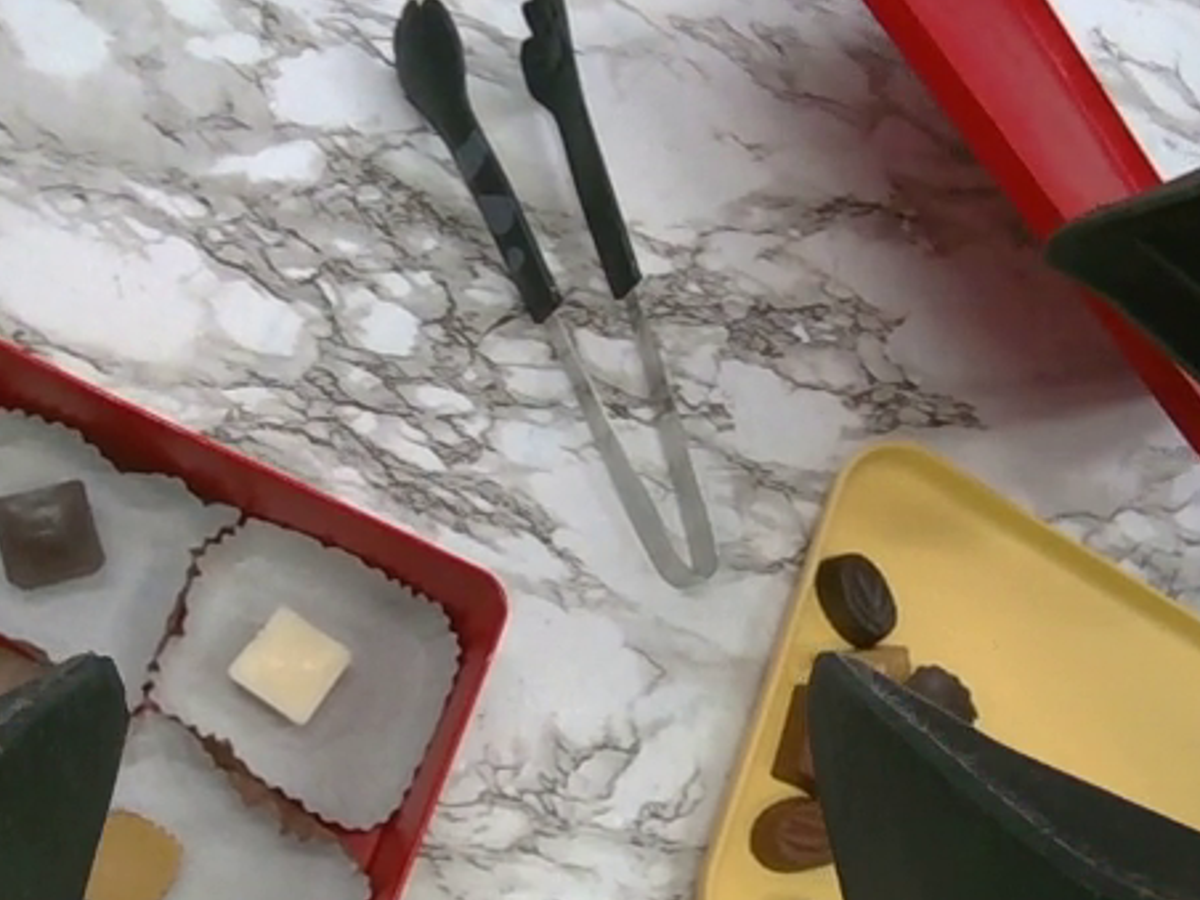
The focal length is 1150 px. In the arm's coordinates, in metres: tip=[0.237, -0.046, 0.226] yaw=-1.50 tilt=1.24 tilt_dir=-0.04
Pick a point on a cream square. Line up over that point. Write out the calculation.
Cream square: pixel (290, 665)
Spot straight below the gripper: (258, 830)
Error right in the image ≈ 0.004 m
Error up in the image ≈ 0.047 m
Image right, in the arm's axes = (cos(yaw), sin(yaw)) = (cos(-1.50), sin(-1.50)) = (0.071, -0.997)
Image up, in the arm's axes = (-sin(yaw), cos(yaw)) = (0.997, 0.071)
Move = error right × image right + error up × image up = 0.004 × (0.071, -0.997) + 0.047 × (0.997, 0.071) = (0.047, -0.001) m
New position = tip + move = (0.237, -0.046) + (0.047, -0.001) = (0.284, -0.047) m
Distance to move = √(0.047² + (-0.001)²) = 0.047 m
Lined up before moving (within 0.02 m)? 0.047 ≥ 0.02, so no
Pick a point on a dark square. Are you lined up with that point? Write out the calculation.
Dark square: pixel (43, 529)
Spot straight below the gripper: (258, 830)
Error right in the image ≈ -0.068 m
Error up in the image ≈ 0.080 m
Image right, in the arm's axes = (cos(yaw), sin(yaw)) = (cos(-1.50), sin(-1.50)) = (0.071, -0.997)
Image up, in the arm's axes = (-sin(yaw), cos(yaw)) = (0.997, 0.071)
Move = error right × image right + error up × image up = -0.068 × (0.071, -0.997) + 0.080 × (0.997, 0.071) = (0.075, 0.073) m
New position = tip + move = (0.237, -0.046) + (0.075, 0.073) = (0.312, 0.027) m
Distance to move = √(0.075² + 0.073²) = 0.105 m
Lined up (within 0.02 m)? 0.105 ≥ 0.02, so no
